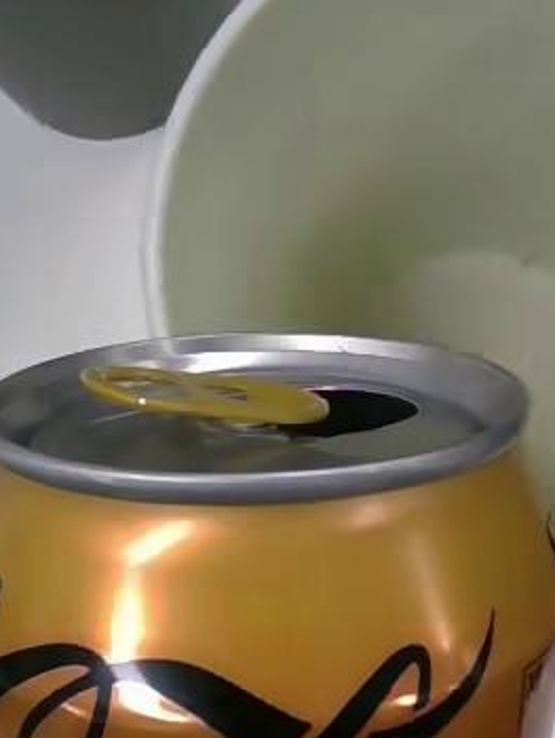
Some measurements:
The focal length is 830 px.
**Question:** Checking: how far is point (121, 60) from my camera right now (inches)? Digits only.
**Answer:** 17.9

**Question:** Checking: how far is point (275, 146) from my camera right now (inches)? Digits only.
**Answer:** 11.7

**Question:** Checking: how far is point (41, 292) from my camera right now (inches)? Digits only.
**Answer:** 20.8

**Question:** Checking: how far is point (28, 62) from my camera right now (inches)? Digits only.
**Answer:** 17.7

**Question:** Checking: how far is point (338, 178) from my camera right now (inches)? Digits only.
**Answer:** 13.6

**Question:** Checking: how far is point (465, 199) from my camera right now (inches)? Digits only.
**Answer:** 15.8

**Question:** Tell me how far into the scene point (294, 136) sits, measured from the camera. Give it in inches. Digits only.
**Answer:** 12.0

